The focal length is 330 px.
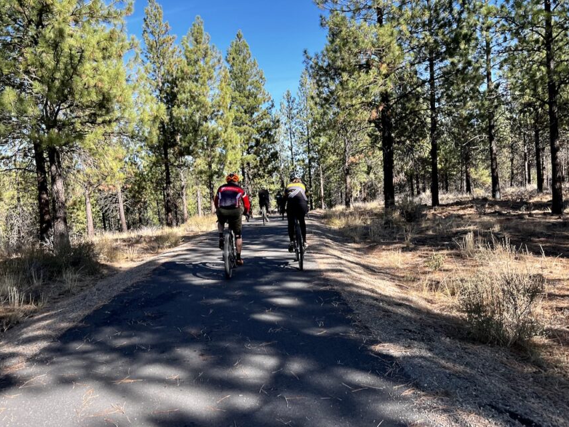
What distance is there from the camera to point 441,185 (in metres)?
65.0

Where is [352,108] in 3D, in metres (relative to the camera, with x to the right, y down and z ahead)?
(2.75, -4.29, 13.76)

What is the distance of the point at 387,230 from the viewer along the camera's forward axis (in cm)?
1273

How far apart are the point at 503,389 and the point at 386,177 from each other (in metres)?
13.2

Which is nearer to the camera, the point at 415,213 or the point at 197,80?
the point at 415,213

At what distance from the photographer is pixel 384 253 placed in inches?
385

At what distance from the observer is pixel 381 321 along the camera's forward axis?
4.11 m

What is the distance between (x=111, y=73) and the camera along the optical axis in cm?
894

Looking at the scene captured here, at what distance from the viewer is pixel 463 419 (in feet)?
7.69

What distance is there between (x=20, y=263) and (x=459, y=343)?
8497 millimetres

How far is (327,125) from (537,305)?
12671mm

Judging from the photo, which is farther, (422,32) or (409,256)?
(422,32)

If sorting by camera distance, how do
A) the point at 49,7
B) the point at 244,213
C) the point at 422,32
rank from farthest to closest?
1. the point at 422,32
2. the point at 49,7
3. the point at 244,213

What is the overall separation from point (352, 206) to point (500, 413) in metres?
24.7

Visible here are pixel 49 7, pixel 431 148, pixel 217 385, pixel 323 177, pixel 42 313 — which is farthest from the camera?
pixel 323 177

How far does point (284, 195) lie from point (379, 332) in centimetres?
414

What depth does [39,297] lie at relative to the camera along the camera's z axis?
19.8 feet

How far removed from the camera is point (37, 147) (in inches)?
388

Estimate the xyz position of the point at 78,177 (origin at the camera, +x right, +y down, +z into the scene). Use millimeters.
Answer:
(-7456, -1314, 11558)

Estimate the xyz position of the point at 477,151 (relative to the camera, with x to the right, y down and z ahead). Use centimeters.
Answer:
(1630, -528, 2916)

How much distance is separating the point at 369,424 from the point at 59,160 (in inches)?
456

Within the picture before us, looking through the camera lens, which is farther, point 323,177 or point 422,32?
point 323,177

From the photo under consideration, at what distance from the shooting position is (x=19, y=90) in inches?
343
